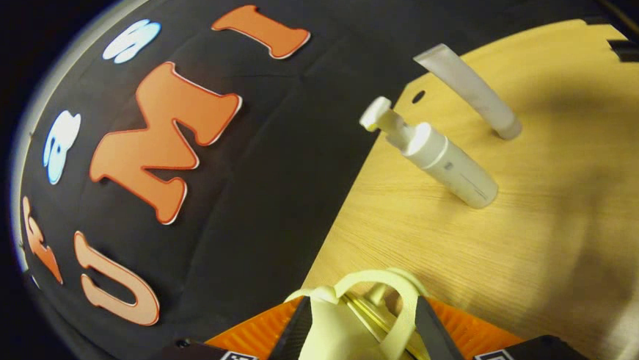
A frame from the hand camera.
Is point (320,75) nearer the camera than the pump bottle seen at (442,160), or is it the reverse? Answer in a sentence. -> Between point (320,75) and the pump bottle seen at (442,160), the lens is nearest to the pump bottle seen at (442,160).
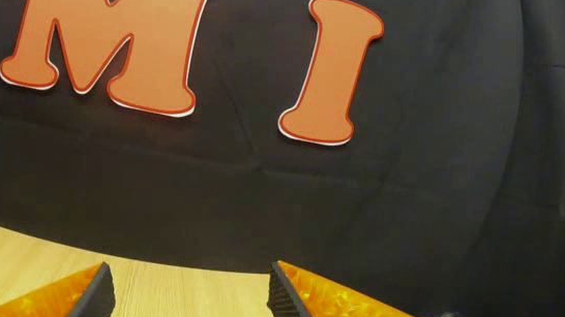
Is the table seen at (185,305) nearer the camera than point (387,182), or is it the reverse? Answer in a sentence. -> Between the table seen at (185,305) and point (387,182), the lens is nearest to the table seen at (185,305).
